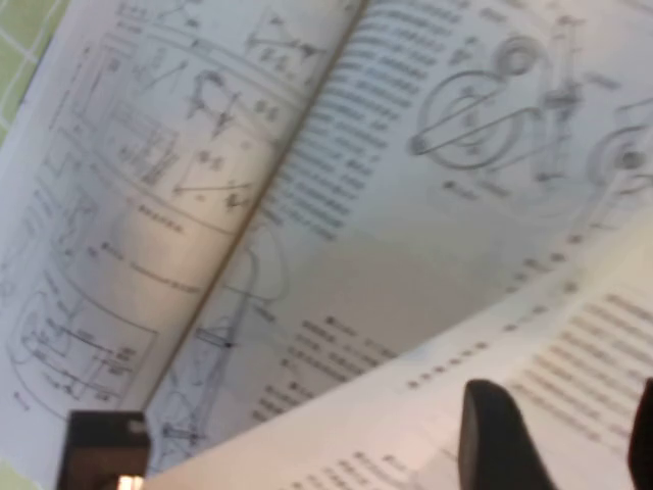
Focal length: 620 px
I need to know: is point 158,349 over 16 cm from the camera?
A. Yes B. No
A.
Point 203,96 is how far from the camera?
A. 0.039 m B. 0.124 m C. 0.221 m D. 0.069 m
C.
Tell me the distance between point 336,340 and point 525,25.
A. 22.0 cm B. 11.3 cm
B.
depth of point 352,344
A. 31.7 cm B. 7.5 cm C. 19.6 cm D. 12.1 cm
C.
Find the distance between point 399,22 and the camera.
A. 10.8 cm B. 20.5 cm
B.
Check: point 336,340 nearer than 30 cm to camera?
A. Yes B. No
A.
